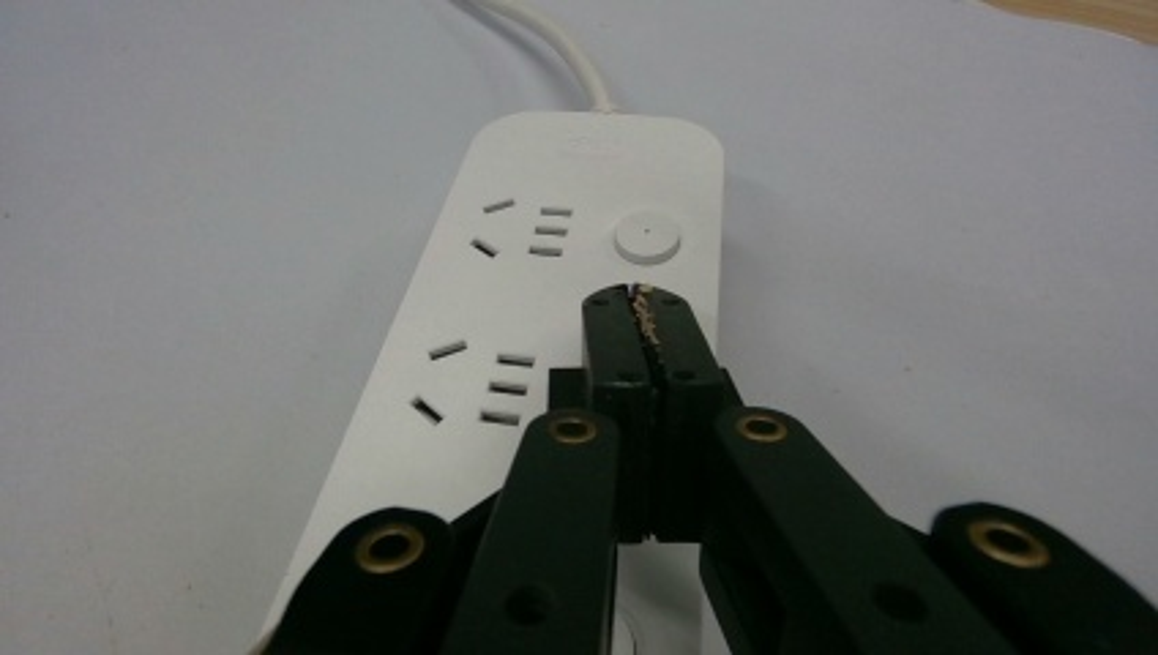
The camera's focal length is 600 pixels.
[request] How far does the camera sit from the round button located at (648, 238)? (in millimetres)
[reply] 134 millimetres.
